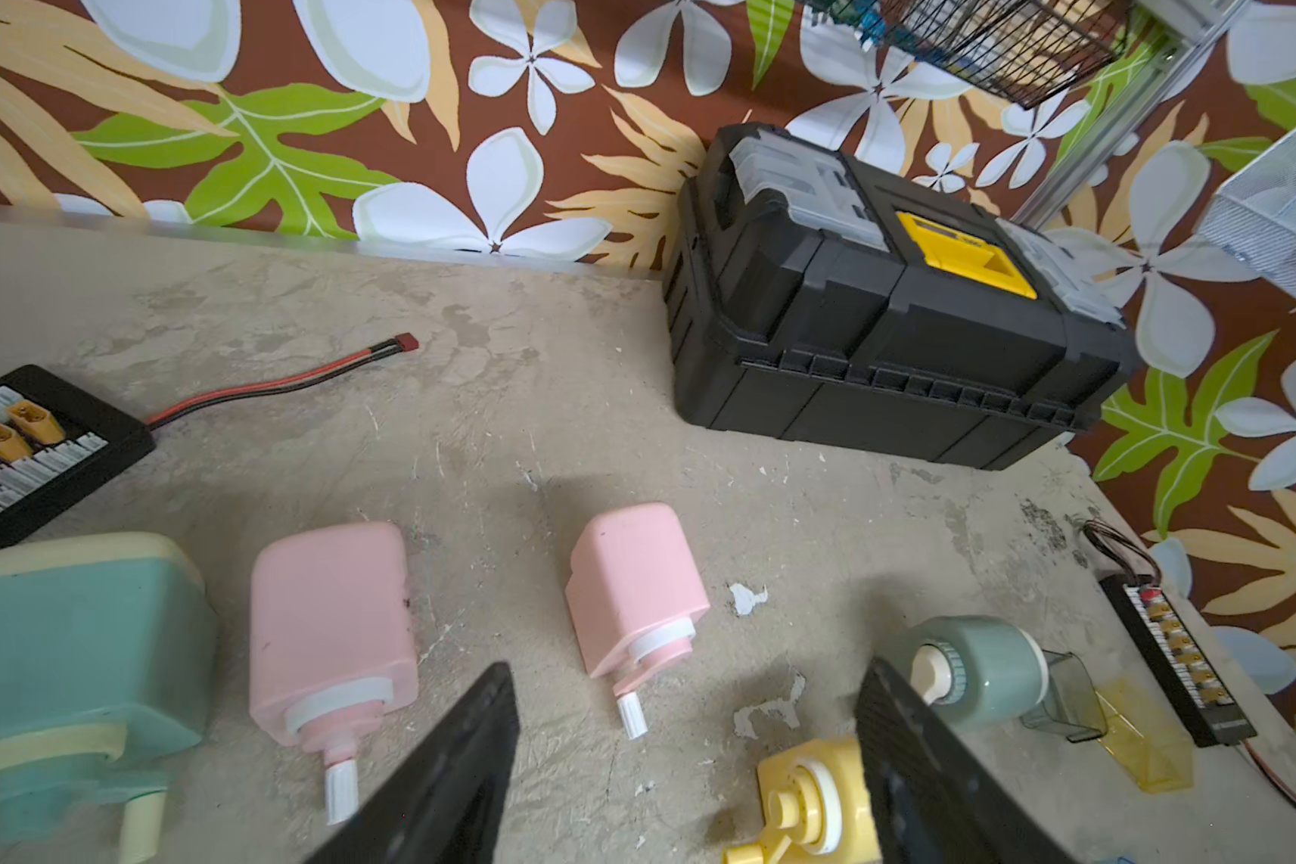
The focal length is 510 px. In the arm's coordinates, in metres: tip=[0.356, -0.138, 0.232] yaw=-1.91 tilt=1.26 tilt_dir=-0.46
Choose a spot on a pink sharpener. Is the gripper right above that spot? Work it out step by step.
Pink sharpener: pixel (334, 660)
Spot straight below the gripper: (527, 835)
Offset right in the picture ≈ -0.093 m
Offset up in the picture ≈ 0.038 m
Picture right, in the arm's axes = (cos(yaw), sin(yaw)) = (cos(-1.91), sin(-1.91)) = (-0.333, -0.943)
Picture up, in the arm's axes = (-sin(yaw), cos(yaw)) = (0.943, -0.333)
Move = offset right × picture right + offset up × picture up = -0.093 × (-0.333, -0.943) + 0.038 × (0.943, -0.333) = (0.067, 0.075) m
Goal = tip + move = (0.356, -0.138) + (0.067, 0.075) = (0.423, -0.063) m
Distance to move = √(0.067² + 0.075²) = 0.101 m
Lined up (within 0.02 m)? 0.101 ≥ 0.02, so no
